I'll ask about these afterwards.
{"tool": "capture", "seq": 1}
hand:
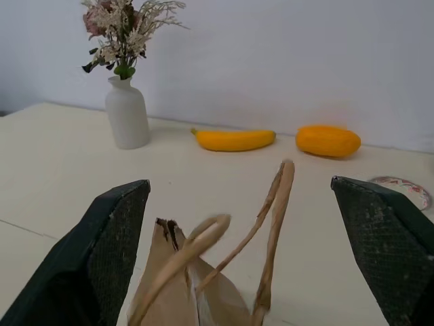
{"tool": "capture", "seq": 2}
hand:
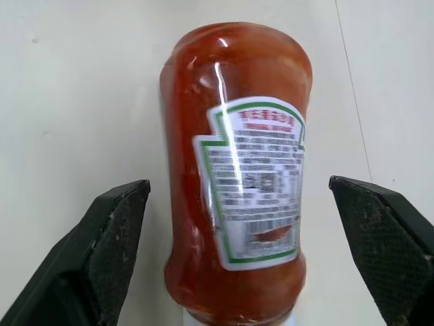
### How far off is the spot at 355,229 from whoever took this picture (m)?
Roughly 0.085 m from the viewpoint.

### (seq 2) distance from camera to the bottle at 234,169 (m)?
0.087 m.

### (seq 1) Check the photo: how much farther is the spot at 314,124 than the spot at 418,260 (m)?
Just about 0.560 m.

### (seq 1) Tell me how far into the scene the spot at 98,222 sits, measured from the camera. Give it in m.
0.068 m.

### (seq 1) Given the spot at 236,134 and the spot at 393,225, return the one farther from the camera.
The spot at 236,134 is further.

